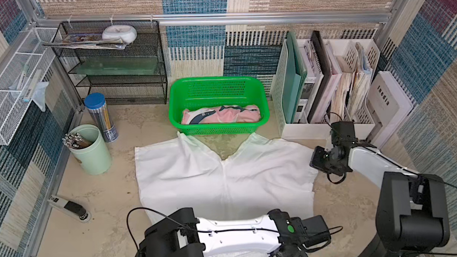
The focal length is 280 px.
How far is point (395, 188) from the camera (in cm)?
49.6
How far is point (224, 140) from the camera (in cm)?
110.0
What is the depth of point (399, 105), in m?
0.90
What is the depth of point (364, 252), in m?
0.61
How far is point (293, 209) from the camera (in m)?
0.89
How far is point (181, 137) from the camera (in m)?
1.04
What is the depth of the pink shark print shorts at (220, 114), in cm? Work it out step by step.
Actual span ≈ 29.5 cm
Opposite edges: (182, 115), (259, 112)
Span in the image = √((259 − 182)² + (115 − 112)²) = 77 px
Distance = focal length × actual span / span in the image = 280 × 29.5 / 77 = 107.3 cm
